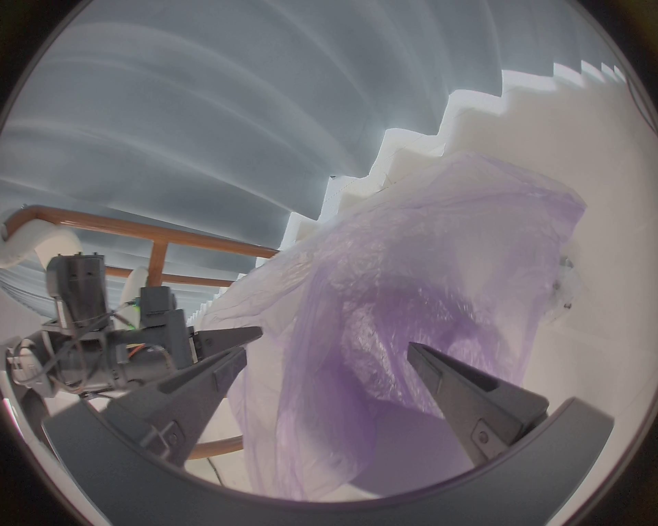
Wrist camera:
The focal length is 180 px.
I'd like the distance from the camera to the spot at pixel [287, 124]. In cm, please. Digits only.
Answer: 28.2
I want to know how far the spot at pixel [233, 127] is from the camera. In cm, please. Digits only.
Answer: 25.4
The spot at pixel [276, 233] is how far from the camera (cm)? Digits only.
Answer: 48.2
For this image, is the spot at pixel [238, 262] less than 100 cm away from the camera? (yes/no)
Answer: Yes
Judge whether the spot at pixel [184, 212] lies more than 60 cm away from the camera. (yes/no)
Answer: No
